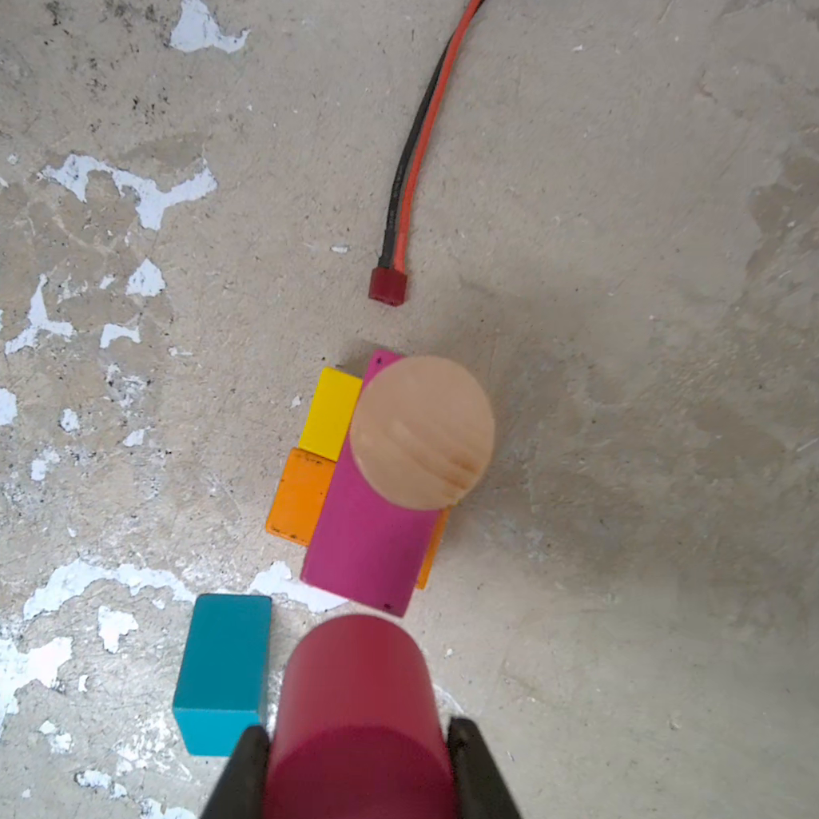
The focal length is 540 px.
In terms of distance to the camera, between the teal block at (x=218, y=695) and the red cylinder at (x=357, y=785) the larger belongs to the teal block.
